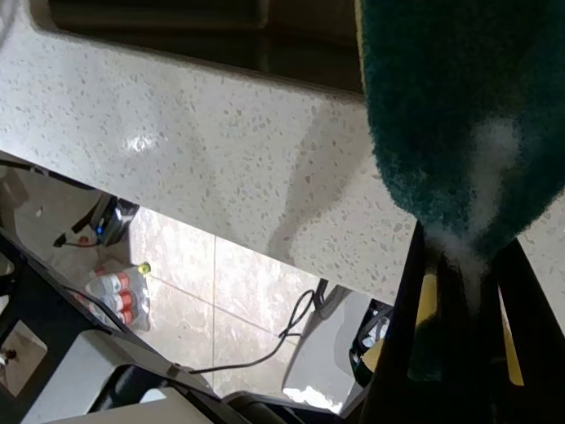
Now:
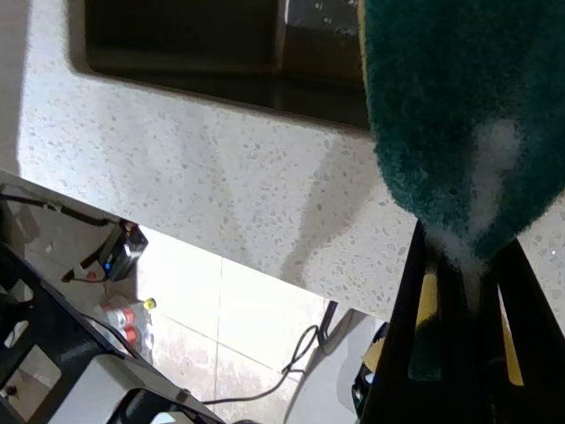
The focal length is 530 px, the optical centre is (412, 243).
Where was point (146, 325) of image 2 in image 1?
[141, 289]
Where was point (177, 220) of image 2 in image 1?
[157, 192]
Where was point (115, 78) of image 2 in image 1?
[82, 37]
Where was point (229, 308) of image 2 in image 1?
[225, 272]
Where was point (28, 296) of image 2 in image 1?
[9, 270]
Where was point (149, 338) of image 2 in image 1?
[144, 302]
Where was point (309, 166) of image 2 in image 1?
[296, 134]
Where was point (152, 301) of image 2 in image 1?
[146, 266]
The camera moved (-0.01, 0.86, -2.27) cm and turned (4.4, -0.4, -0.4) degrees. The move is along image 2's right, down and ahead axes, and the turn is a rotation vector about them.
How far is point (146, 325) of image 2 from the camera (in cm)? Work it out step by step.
Same point in image 1: (141, 289)
Lens distortion: small
With the camera's turn undone = (141, 289) rotated by (-4.4, 0.4, 0.4) degrees = (143, 328)
Disparity in x = 143 - 146 = -3 px, too small to triangulate
Depth ≈ 175.7 cm
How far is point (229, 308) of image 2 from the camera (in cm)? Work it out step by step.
Same point in image 1: (225, 272)
Lens distortion: small
With the camera's turn undone = (225, 272) rotated by (-4.4, 0.4, 0.4) degrees = (228, 312)
Disparity in y = 312 - 308 = 4 px, too small to triangulate
Depth ≈ 160.0 cm
